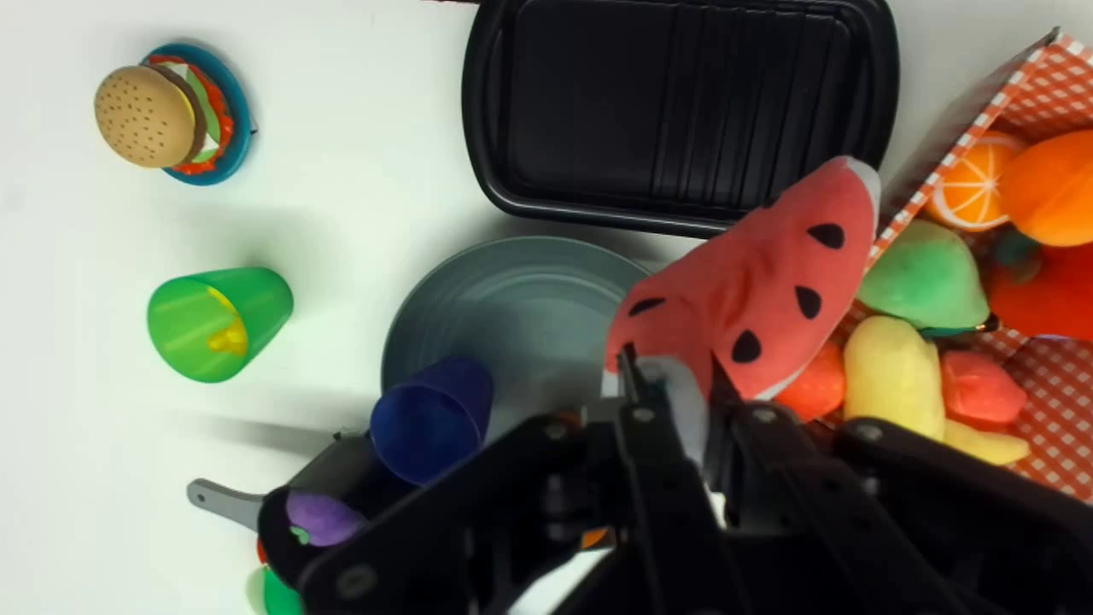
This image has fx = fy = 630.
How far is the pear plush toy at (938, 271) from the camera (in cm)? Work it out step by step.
True span ~ 5.6 cm
Endpoints: (912, 325), (957, 234)
Span in pixels = sqrt((957 - 912)**2 + (325 - 234)**2) = 102 px
Distance from the camera = focal length * true span / span in pixels = 630 * 5.6 / 102 = 34.6 cm
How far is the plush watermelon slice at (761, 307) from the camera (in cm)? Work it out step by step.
True span ~ 4.6 cm
Endpoints: (717, 237), (801, 369)
Span in pixels = sqrt((801 - 717)**2 + (369 - 237)**2) = 156 px
Distance from the camera = focal length * true span / span in pixels = 630 * 4.6 / 156 = 18.6 cm
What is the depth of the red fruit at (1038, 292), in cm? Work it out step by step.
True span ~ 4.7 cm
Endpoints: (1038, 250), (1038, 335)
Span in pixels = 335 - 250 = 85 px
Distance from the camera = focal length * true span / span in pixels = 630 * 4.7 / 85 = 34.8 cm
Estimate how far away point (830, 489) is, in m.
0.096
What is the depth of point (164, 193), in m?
0.503
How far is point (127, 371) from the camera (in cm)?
56.9
